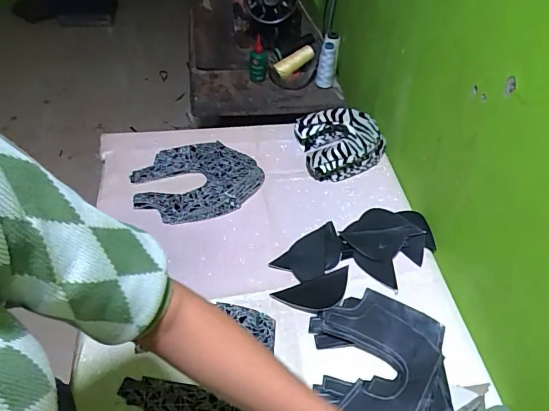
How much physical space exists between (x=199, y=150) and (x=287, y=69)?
15.00 inches

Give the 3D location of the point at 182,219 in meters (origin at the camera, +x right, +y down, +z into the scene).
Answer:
(-0.173, 0.027, 0.807)

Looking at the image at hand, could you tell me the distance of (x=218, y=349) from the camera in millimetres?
362

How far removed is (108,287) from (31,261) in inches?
2.39

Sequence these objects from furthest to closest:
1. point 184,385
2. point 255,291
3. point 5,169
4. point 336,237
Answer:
point 336,237 > point 255,291 > point 184,385 > point 5,169

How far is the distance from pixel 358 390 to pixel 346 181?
0.44 m

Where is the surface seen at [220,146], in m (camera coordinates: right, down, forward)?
(-0.113, -0.124, 0.896)

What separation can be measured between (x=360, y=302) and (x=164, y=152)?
51.4cm

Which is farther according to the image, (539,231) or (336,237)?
(336,237)

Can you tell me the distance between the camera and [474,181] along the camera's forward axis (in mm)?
654

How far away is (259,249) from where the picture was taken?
772 mm

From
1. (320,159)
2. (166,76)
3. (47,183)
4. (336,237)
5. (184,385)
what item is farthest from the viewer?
(166,76)

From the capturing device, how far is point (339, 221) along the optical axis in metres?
0.82

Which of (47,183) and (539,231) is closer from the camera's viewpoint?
(47,183)

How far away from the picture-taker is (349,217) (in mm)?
828

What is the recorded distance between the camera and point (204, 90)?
115.9cm

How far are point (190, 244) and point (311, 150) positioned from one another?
356 millimetres

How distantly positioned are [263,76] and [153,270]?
89.8cm

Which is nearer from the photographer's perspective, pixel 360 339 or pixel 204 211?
pixel 360 339

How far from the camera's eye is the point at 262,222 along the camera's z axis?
32.13 inches

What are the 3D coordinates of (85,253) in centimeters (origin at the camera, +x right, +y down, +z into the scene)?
(-12.5, 3.2, 28.7)

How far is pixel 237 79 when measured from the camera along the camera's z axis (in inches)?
45.26

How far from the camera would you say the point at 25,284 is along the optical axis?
0.879 feet
